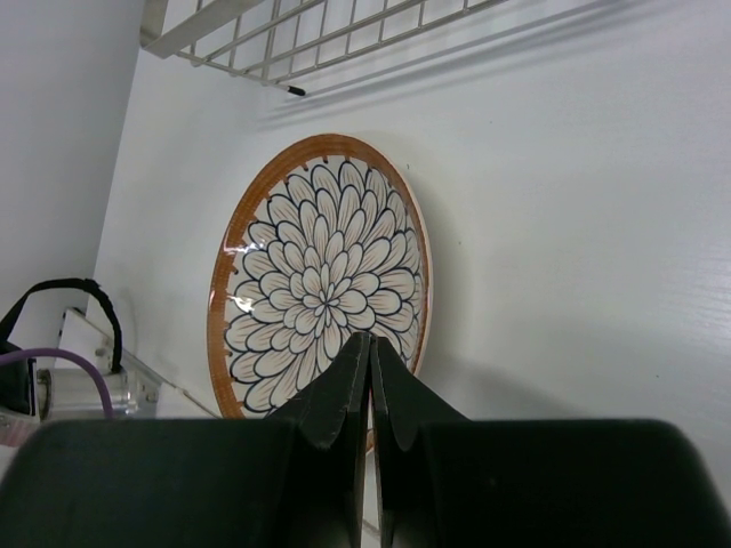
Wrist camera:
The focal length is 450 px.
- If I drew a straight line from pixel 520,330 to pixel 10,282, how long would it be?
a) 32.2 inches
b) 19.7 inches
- a
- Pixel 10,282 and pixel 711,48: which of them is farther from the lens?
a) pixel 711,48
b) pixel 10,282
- b
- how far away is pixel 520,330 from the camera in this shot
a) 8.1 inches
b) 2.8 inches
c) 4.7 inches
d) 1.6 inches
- a
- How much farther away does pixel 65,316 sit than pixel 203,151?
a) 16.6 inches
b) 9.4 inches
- b
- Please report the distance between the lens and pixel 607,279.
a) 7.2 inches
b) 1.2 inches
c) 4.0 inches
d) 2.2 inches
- a
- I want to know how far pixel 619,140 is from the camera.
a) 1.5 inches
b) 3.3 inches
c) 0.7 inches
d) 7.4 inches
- d
